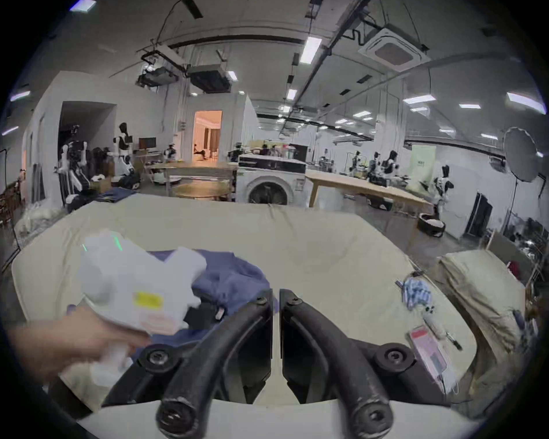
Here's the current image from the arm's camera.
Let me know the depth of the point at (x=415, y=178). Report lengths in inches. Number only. 129.4
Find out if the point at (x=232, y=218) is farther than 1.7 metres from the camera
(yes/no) No.
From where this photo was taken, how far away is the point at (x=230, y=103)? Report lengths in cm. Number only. 498.6
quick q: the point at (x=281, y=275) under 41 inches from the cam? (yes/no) Yes.
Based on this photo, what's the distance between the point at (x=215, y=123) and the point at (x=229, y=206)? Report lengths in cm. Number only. 612.6
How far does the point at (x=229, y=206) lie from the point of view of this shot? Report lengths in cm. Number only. 95.2
